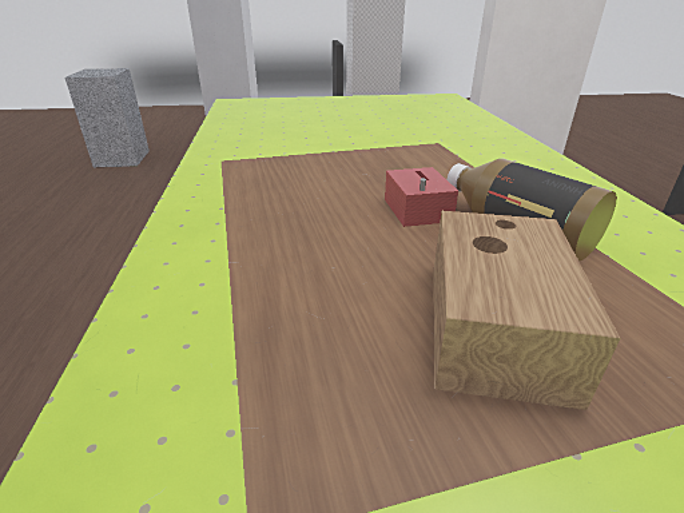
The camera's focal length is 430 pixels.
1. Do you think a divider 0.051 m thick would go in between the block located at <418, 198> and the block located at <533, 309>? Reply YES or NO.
YES
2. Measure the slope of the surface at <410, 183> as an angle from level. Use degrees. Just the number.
0
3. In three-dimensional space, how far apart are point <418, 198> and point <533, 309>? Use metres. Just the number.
0.223
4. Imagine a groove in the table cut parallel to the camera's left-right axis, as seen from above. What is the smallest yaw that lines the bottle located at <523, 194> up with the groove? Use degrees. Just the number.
51
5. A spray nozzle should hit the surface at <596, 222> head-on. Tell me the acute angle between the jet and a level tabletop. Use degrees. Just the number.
0
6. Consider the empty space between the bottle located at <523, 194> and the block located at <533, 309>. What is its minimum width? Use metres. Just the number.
0.033
